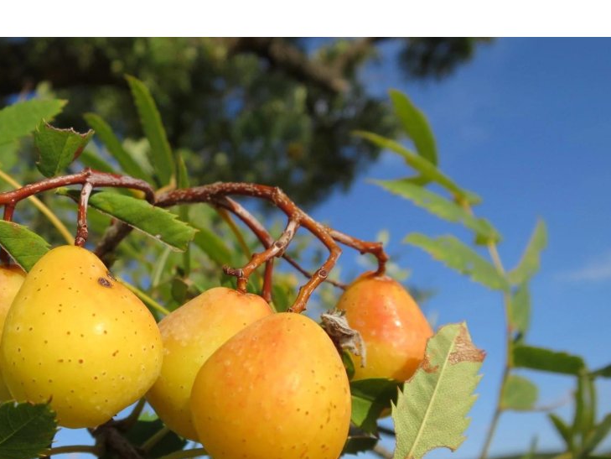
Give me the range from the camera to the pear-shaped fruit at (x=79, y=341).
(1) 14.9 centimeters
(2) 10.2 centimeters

1

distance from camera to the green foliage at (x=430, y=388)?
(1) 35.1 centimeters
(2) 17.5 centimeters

2

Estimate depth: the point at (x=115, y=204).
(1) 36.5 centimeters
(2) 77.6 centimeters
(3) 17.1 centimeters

3

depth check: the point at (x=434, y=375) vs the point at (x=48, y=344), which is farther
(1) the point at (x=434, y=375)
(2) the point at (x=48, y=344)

1

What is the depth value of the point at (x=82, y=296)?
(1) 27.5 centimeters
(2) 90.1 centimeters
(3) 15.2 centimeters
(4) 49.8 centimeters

3

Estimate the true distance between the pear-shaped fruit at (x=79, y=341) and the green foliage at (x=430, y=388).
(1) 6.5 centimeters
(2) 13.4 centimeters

1

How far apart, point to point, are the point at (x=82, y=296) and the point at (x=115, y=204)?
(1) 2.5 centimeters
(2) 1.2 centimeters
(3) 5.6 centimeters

1

